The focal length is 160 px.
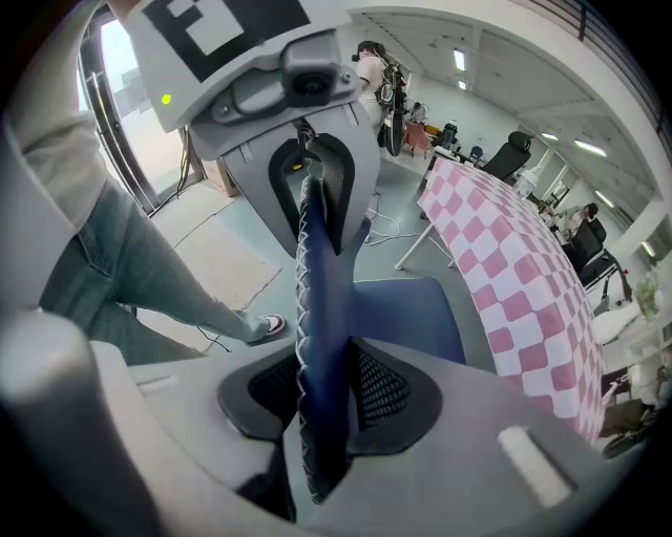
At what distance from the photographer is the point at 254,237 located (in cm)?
116.4

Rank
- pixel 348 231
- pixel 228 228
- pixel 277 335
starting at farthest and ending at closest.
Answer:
pixel 228 228 > pixel 277 335 > pixel 348 231

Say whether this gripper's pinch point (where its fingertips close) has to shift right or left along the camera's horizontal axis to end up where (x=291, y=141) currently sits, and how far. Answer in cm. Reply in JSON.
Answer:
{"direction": "left", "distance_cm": 1.9}

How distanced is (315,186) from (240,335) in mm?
763

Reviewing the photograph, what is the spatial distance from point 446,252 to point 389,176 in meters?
1.414

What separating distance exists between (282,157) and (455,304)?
1300mm

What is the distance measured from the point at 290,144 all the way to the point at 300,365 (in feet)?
0.405

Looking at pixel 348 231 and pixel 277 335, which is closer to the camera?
pixel 348 231

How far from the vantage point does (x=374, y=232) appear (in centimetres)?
129.7

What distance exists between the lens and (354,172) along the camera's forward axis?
0.321ft

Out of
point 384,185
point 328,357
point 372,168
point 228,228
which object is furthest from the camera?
point 384,185

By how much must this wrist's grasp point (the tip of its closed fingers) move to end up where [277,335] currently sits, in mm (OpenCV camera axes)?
(-301, 341, 679)

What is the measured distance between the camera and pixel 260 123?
66mm

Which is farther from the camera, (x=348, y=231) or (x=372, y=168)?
(x=348, y=231)

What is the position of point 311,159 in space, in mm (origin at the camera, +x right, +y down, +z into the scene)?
(-333, -1470, 2022)

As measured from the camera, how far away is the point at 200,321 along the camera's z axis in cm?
41.3

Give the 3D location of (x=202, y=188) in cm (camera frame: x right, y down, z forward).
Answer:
(-168.5, -94.6, 155.3)

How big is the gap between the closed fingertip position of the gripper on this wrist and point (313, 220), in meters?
0.082

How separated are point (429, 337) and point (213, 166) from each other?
6.942 feet

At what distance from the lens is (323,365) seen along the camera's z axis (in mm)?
73

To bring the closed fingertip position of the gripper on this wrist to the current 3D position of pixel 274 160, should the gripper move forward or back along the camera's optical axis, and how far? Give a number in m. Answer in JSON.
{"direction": "back", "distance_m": 0.023}

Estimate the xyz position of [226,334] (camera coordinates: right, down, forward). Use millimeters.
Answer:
(-453, 300, 553)

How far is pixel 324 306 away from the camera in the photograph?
0.098 m

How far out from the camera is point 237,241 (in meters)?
1.127

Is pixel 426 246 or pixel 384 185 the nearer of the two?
pixel 426 246

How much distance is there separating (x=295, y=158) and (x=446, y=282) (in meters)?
2.079

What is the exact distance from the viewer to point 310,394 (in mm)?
63
